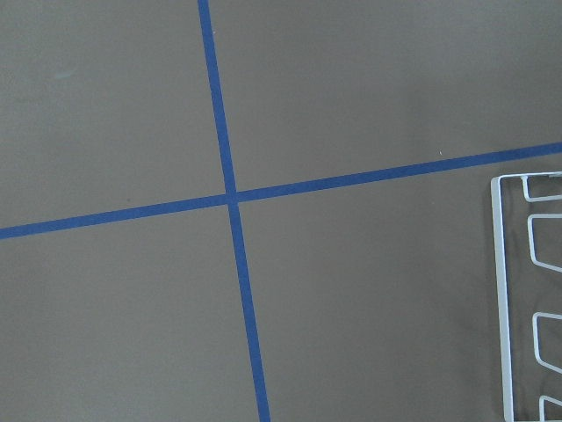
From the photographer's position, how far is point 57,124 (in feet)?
1.299

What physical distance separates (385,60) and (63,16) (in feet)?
1.041

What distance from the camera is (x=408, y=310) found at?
0.382 metres

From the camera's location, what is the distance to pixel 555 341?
37.7 cm

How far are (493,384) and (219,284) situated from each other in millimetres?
273

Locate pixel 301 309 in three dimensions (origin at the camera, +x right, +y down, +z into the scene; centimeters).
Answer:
(2.0, 9.1, 38.5)

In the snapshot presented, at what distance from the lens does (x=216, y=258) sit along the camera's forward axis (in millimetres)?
389

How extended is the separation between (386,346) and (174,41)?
35.5cm

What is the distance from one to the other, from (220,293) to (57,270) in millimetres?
159

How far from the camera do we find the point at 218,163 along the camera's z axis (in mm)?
391

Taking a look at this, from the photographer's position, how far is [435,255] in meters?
0.384

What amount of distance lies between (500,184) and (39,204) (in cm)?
43.8

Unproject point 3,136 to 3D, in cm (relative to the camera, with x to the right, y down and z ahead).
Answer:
(-27.1, -7.4, 39.7)

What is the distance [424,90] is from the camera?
390mm

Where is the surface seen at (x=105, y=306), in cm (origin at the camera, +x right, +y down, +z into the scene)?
(-16.8, 9.0, 39.0)

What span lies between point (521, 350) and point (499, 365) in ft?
0.082

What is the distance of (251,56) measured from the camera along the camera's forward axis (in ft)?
1.294

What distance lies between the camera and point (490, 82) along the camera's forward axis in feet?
1.276
